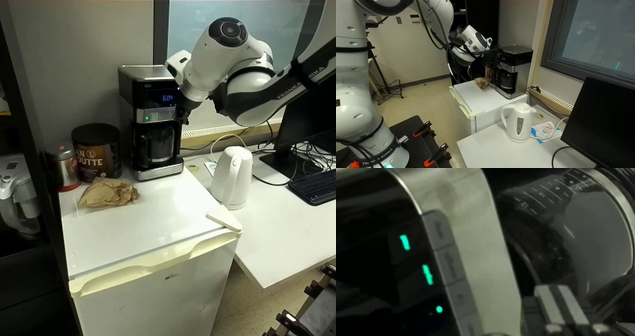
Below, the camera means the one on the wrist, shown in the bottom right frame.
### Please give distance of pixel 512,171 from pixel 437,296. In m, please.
Approximately 0.174 m.

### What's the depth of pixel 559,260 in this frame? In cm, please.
28.1 cm from the camera.

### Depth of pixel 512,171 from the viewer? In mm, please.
319 mm, roughly.

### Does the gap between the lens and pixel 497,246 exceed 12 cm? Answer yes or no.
Yes

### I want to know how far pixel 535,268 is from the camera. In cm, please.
Looks like 26.9 cm.

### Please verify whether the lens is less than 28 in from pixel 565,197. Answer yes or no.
Yes

